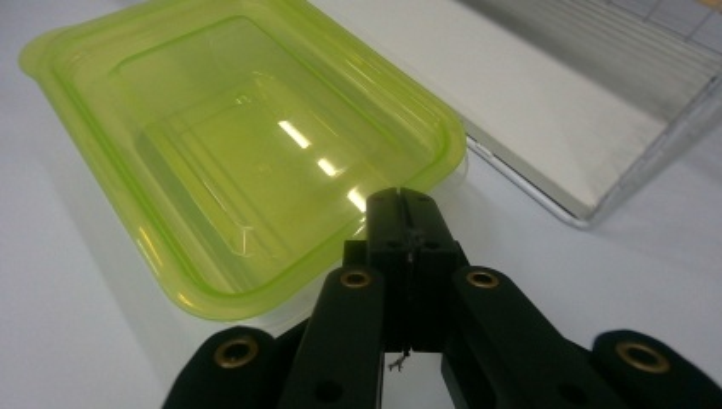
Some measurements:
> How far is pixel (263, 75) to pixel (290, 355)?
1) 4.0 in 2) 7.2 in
2) 7.2 in
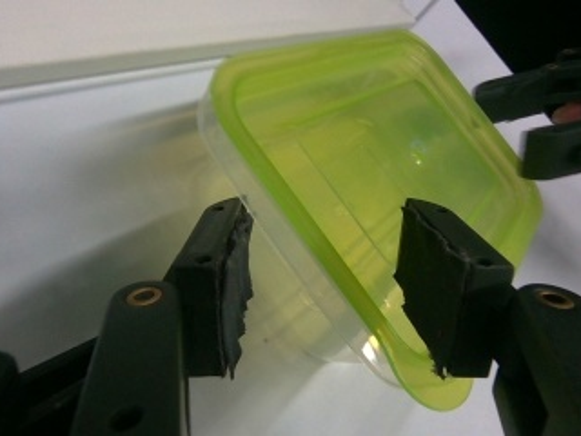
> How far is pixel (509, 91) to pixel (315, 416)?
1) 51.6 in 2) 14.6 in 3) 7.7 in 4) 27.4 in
3) 7.7 in
